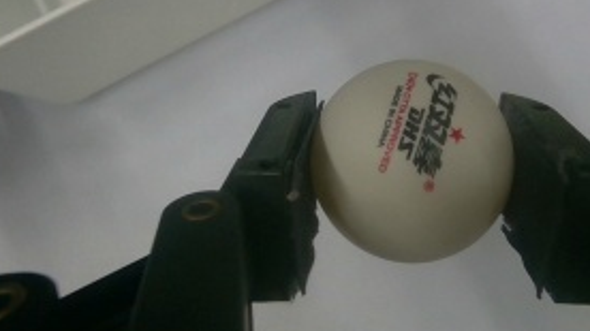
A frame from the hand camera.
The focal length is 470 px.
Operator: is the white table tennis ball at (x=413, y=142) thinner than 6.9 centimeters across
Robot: Yes
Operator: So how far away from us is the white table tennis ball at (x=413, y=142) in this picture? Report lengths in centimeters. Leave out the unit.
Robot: 8.4
